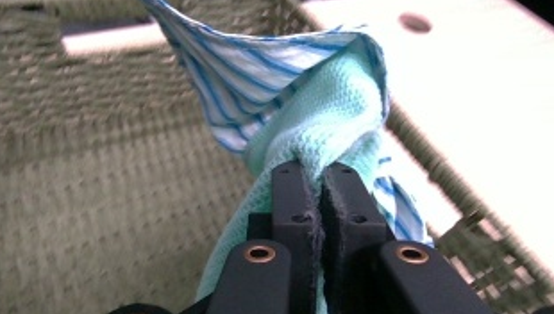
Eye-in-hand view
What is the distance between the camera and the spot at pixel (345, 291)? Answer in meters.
0.079 meters.

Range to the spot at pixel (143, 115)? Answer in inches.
13.8 inches.

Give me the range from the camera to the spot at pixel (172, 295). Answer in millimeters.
256 millimeters.

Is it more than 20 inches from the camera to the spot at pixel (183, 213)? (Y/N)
N.

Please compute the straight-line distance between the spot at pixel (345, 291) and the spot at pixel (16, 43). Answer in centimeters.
28.4 centimeters.

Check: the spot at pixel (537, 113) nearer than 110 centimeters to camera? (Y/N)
Y.

